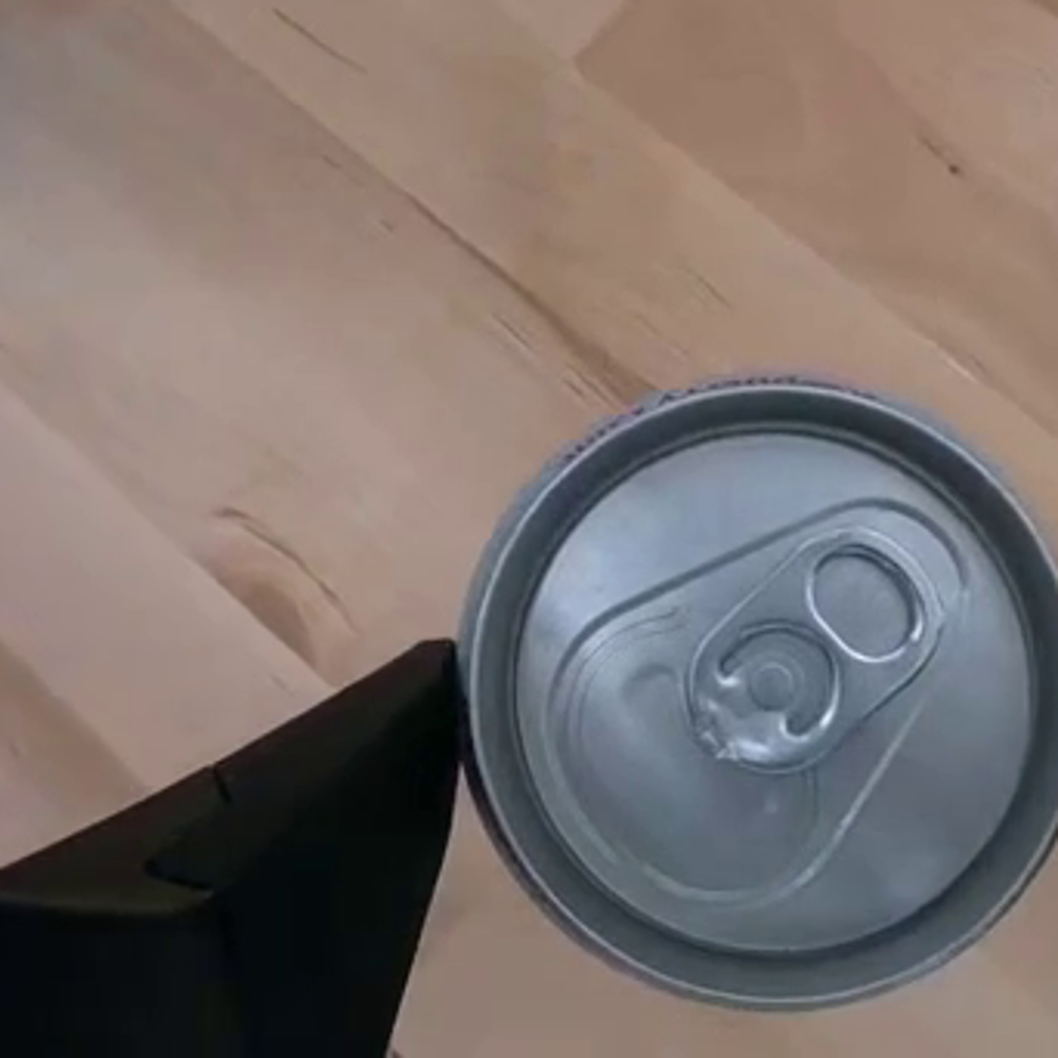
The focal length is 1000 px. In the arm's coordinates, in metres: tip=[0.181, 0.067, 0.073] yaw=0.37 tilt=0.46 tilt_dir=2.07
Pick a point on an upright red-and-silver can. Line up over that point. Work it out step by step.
Upright red-and-silver can: at (771, 688)
Going straight down, the gripper lands at: (776, 679)
Gap right in the picture ≈ -0.001 m
Gap up in the picture ≈ 0.000 m
Picture right, in the arm's axes = (cos(yaw), sin(yaw)) = (cos(0.37), sin(0.37)) = (0.932, 0.362)
Picture up, in the arm's axes = (-sin(yaw), cos(yaw)) = (-0.362, 0.932)
Move = gap right × picture right + gap up × picture up = -0.001 × (0.932, 0.362) + 0.000 × (-0.362, 0.932) = (-0.001, 0.000) m
Target = tip + move = (0.181, 0.067) + (-0.001, 0.000) = (0.180, 0.067) m
Distance to move = √((-0.001)² + 0.000²) = 0.001 m
Already lined up (within 0.02 m)? 0.001 < 0.02, so yes
